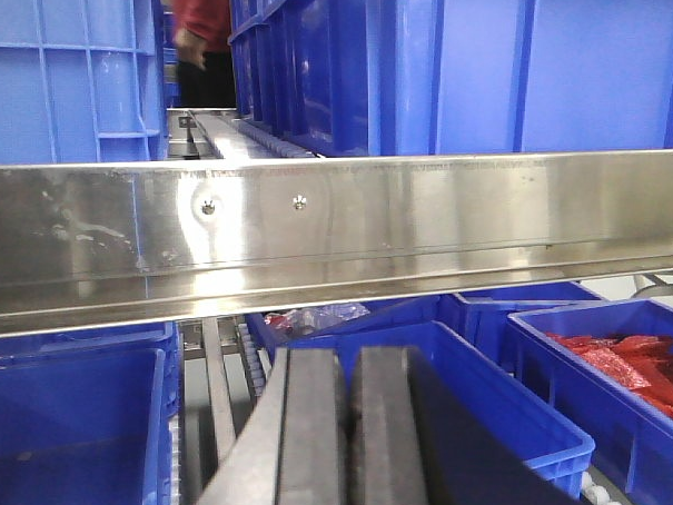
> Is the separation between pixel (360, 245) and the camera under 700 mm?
Yes
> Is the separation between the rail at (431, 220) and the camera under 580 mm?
Yes
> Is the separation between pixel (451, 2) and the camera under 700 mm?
Yes
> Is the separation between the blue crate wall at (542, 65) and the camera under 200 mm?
No
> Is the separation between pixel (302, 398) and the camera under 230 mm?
Yes
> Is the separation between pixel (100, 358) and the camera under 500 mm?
No
